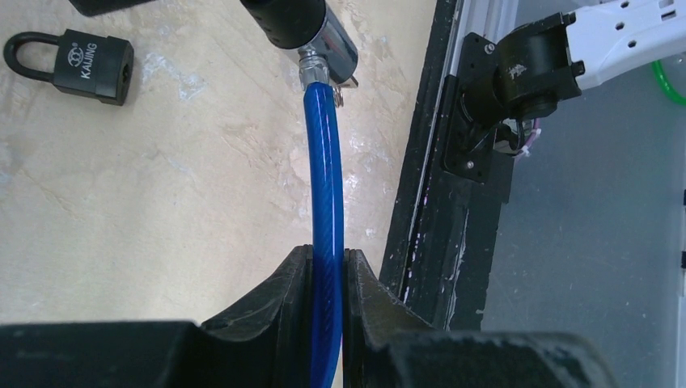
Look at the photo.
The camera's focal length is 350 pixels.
depth of the surface at column 240, row 261 - 34 centimetres
depth of the surface at column 69, row 165 - 30 centimetres
depth of the surface at column 507, row 103 - 37 centimetres
depth of the surface at column 325, row 91 - 13 centimetres
depth of the surface at column 275, row 257 - 36 centimetres
